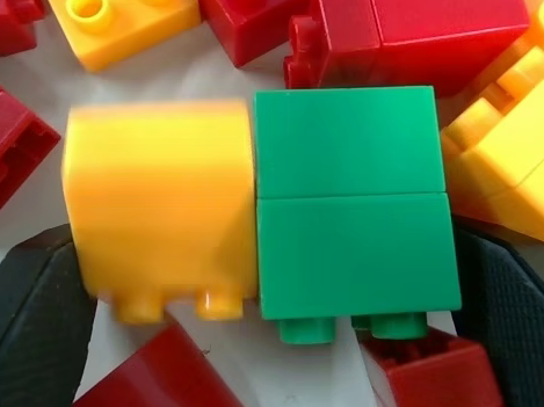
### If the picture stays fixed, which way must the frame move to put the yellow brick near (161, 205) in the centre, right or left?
Left.

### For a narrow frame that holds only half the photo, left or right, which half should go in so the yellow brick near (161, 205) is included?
Left.

